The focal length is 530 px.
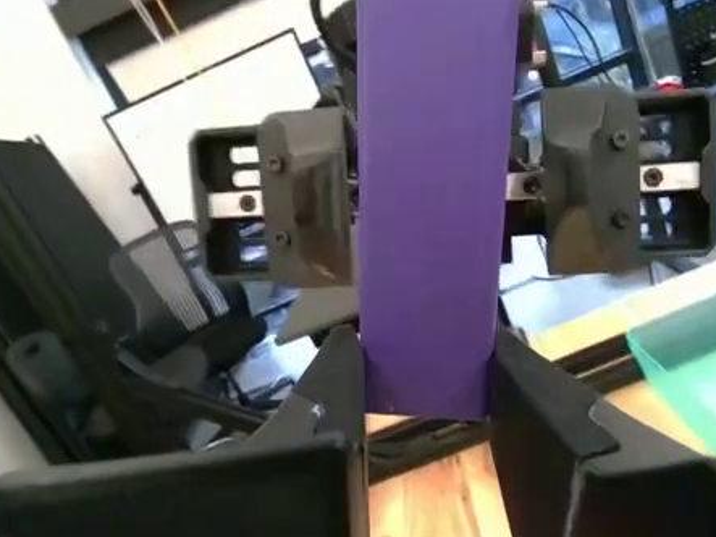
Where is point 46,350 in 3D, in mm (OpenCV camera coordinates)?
(-1140, 300, 2024)

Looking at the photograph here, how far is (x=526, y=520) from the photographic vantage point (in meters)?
0.076

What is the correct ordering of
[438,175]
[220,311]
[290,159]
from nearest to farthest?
[438,175]
[290,159]
[220,311]

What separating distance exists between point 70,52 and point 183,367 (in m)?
2.272

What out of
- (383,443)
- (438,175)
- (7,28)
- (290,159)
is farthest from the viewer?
(7,28)

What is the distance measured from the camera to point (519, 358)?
0.291 feet

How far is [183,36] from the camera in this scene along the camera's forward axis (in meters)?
3.295

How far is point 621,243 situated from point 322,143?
0.319 ft

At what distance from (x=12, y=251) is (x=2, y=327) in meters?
2.404

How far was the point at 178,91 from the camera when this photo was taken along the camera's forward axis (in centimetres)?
308.1

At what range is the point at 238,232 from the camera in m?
0.201

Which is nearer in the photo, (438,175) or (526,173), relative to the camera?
(438,175)

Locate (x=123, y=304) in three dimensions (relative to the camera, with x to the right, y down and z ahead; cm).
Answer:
(-106.5, 16.6, 249.5)

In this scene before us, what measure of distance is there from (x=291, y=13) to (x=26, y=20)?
1.508 metres

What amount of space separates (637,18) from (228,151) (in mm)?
3745

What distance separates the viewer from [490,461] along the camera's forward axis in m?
0.562

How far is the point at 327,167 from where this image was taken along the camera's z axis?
0.159 m

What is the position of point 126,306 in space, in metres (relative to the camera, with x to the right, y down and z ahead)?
(-1.051, 0.173, 2.497)

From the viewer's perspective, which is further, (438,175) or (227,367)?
(227,367)

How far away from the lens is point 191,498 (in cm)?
3.7

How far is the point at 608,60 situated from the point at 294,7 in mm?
2013

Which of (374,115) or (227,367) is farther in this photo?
(227,367)

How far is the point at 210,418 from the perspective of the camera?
594 mm
